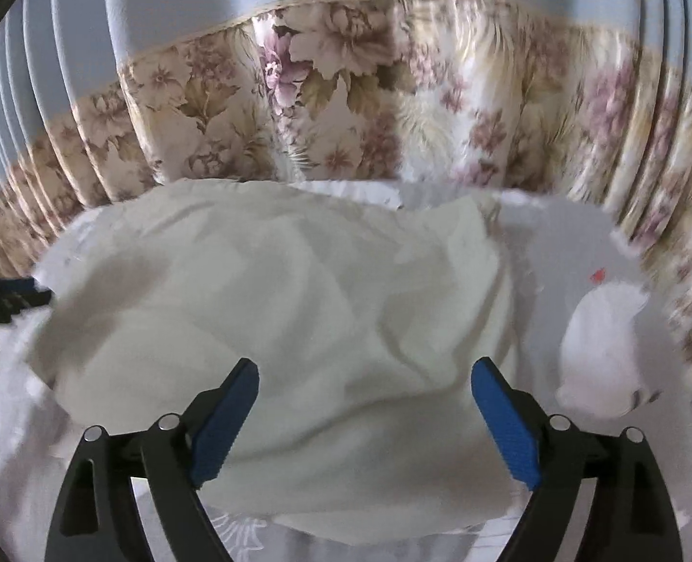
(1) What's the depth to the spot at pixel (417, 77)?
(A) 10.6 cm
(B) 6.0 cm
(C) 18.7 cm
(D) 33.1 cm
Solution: (D)
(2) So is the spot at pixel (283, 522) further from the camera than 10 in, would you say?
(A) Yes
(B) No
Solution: (B)
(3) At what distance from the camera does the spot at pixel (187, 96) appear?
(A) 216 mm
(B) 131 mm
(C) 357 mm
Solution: (C)
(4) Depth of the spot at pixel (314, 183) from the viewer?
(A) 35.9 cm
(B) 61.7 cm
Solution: (A)
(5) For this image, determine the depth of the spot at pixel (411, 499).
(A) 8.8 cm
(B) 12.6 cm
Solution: (B)
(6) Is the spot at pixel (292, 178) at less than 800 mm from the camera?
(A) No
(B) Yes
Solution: (B)
